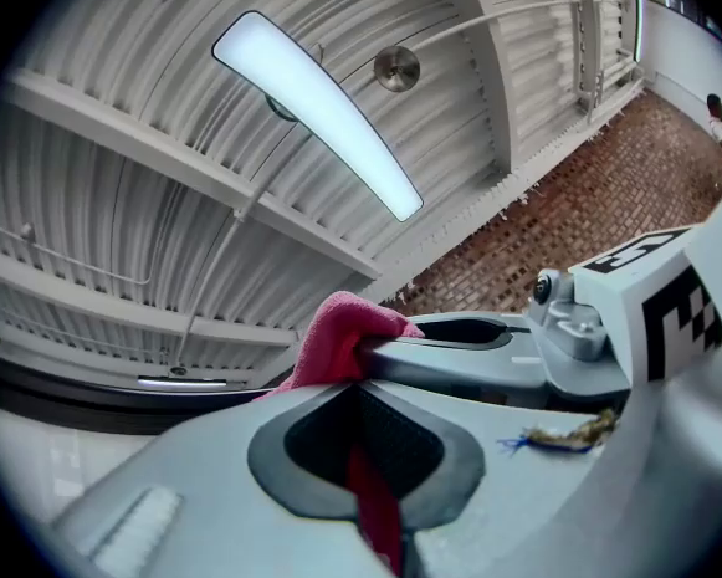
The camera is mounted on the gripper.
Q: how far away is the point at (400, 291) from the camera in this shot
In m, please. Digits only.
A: 1.702
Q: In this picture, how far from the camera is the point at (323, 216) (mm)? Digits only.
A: 1364
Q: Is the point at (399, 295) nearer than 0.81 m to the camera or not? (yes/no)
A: no
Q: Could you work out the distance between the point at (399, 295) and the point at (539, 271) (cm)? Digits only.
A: 115.6
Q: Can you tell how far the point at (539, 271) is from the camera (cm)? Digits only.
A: 100.2
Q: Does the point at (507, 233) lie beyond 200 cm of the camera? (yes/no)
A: no
